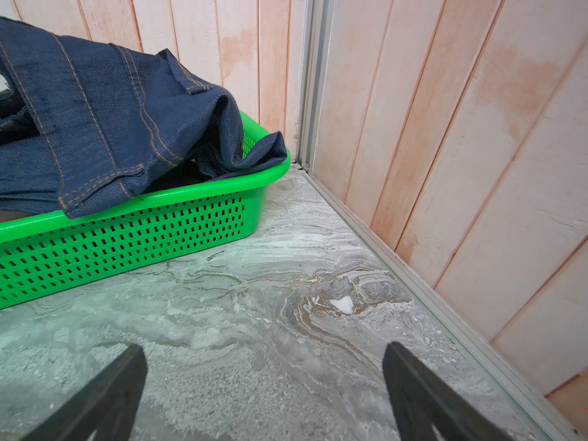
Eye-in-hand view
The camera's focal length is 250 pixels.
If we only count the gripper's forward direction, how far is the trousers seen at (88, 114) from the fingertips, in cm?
16.0cm

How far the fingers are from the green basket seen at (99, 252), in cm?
19.8cm

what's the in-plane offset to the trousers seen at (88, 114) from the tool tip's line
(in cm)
left 14.3cm and up 6.5cm

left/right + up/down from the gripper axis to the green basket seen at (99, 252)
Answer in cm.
left 14.6cm and down 4.1cm

